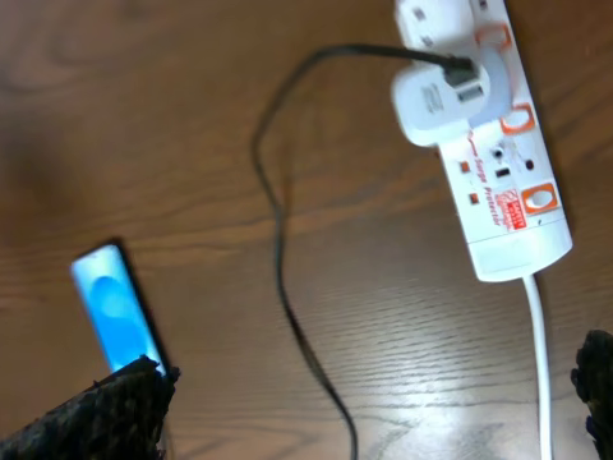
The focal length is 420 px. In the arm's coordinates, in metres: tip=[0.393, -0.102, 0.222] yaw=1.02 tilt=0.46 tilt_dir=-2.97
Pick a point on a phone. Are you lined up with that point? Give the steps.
Phone: at (100, 267)
Spot straight below the gripper: (452, 248)
Offset right in the image ≈ -0.356 m
Offset up in the image ≈ -0.036 m
Image right, in the arm's axes = (cos(yaw), sin(yaw)) = (cos(1.02), sin(1.02)) = (0.523, 0.852)
Image up, in the arm's axes = (-sin(yaw), cos(yaw)) = (-0.852, 0.523)
Move = offset right × image right + offset up × image up = -0.356 × (0.523, 0.852) + (-0.036) × (-0.852, 0.523) = (-0.156, -0.322) m
Goal = tip + move = (0.393, -0.102) + (-0.156, -0.322) = (0.237, -0.424) m
Distance to move = √((-0.156)² + (-0.322)²) = 0.358 m
Lined up (within 0.02 m)? 0.358 ≥ 0.02, so no
